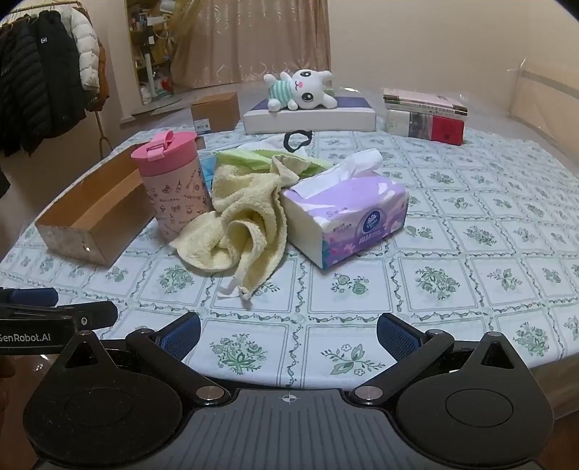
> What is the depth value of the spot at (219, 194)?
13.3 in
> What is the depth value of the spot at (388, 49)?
43.9 in
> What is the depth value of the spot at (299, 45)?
66.7 in
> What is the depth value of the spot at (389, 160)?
19.7 in
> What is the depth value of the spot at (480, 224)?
13.1 in
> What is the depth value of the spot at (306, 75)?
23.9 in
